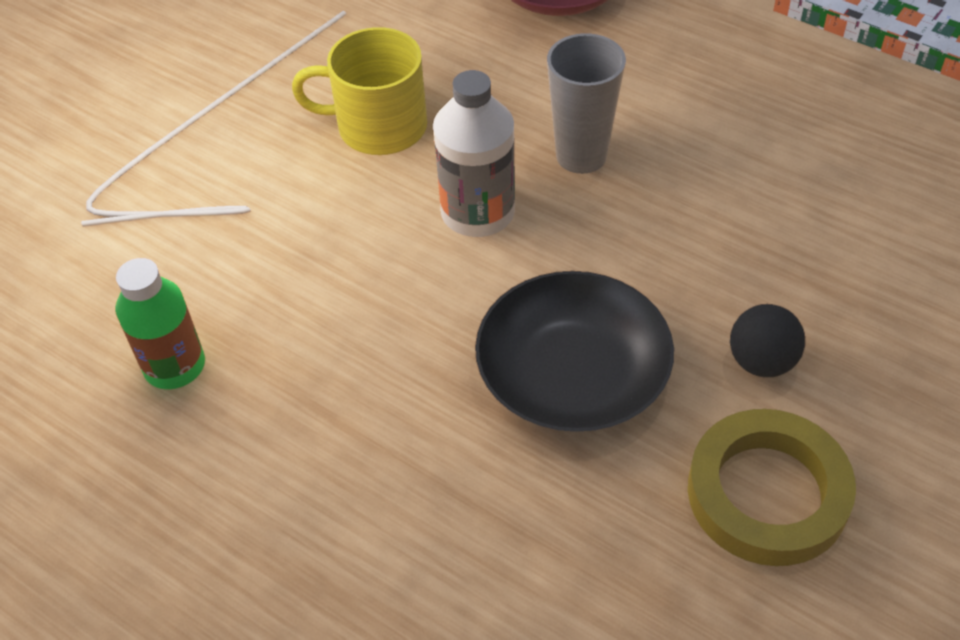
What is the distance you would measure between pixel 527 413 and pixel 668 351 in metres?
0.12

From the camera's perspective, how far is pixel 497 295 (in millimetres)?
979

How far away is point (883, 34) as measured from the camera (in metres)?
1.13

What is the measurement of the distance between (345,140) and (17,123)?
31.9 centimetres

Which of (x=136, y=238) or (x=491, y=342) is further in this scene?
(x=136, y=238)

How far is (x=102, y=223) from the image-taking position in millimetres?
1039

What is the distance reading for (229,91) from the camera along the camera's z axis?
1.14m

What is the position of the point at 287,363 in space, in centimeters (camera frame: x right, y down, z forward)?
(-15.4, 3.5, 94.4)

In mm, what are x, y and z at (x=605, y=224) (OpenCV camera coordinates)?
(109, -83, 1023)

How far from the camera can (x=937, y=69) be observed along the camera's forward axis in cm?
112.5

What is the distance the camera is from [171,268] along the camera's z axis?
1009 mm

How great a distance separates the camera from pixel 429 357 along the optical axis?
3.094 ft

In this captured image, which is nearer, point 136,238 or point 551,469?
point 551,469

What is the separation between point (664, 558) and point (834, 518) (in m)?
0.12

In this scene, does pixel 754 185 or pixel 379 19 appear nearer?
pixel 754 185

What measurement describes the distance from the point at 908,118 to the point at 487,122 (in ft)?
1.38

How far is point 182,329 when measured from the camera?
893mm
